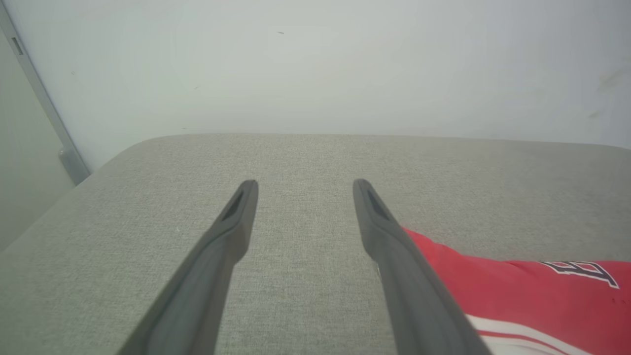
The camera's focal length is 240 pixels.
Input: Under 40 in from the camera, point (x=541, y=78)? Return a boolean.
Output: True
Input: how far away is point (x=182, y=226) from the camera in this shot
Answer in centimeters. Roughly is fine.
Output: 26 cm
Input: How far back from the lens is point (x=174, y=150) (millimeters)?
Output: 407 mm
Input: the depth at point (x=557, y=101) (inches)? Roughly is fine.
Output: 24 in
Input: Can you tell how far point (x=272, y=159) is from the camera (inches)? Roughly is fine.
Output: 15 in
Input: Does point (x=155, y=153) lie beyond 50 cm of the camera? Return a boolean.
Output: False
